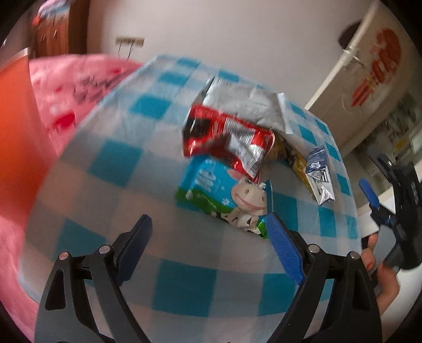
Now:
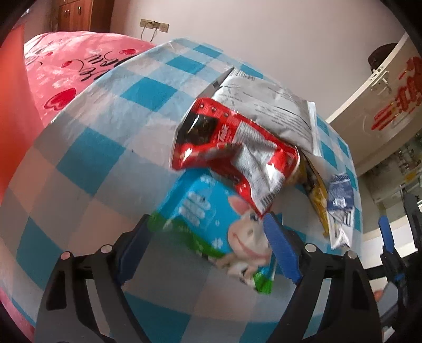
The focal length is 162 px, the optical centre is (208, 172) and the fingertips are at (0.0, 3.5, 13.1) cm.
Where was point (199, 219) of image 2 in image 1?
[210, 187]
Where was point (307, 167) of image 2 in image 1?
[285, 145]
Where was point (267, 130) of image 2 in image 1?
[247, 120]
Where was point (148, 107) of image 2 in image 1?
[152, 117]
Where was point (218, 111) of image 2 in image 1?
[209, 113]
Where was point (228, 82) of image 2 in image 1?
[212, 90]
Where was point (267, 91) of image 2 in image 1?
[242, 91]
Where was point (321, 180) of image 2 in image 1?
[300, 154]
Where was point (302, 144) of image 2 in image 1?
[275, 127]
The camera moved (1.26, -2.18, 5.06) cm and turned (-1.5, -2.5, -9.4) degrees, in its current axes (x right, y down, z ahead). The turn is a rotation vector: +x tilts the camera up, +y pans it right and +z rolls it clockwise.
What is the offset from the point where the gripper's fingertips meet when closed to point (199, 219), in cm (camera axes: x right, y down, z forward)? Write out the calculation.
In image 1: (210, 187)
Lens distortion: small
With the camera's turn undone = (210, 187) rotated by (1.5, 2.5, 9.4) degrees = (215, 183)
Parallax in y = 183 - 219 = -36 px
Pixels from centre = 183 - 172 = 11 px
Depth = (focal length · move down - pixels from centre · move ahead) / parallax = (162 · (-2.18) - 11 · 5.06) / (-36) = (-353.16 - 55.66) / (-36) = -408.82 / (-36) = 11.4 cm
Right of the camera = (x - centre x) · depth / focal length = (199 - 208) · 11.4 / 162 = -0.6 cm
Down from the camera = (y - centre y) · depth / focal length = (219 - 172) · 11.4 / 162 = 3.3 cm
Offset = (right, down, depth) - fingertips = (-0.6, 3.3, 11.4) - (0.0, 3.5, 13.1) = (-0.6, -0.2, -1.7) cm
Would the fingertips close on that exact spot? yes
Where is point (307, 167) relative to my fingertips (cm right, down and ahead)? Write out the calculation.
In image 1: (285, 145)
Lens distortion: too large to triangulate
Estimated depth ≈ 18.9 cm
Right of the camera ≈ 13.2 cm
Down from the camera ≈ -0.6 cm
Offset = (right, down, depth) - fingertips = (13.2, -0.6, 18.9) - (0.0, 3.5, 13.1) = (13.2, -4.1, 5.8) cm
Would the fingertips close on that exact spot? no
